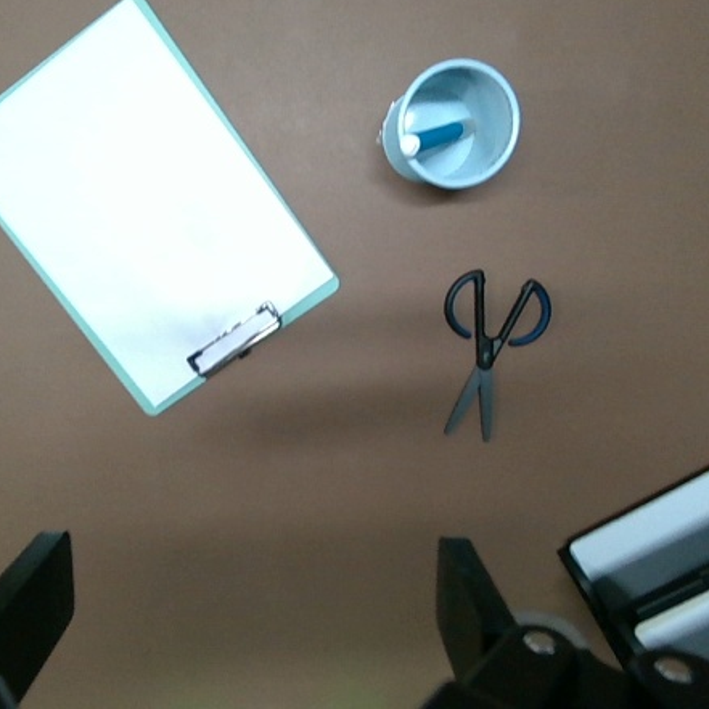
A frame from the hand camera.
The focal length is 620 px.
Checking alignment with the light-blue cup: does the arm go left or right?
=> right
How far forward of the tool tip is the light-blue cup, along the tool axis, in centimeters? Digits only.
=> 36.7
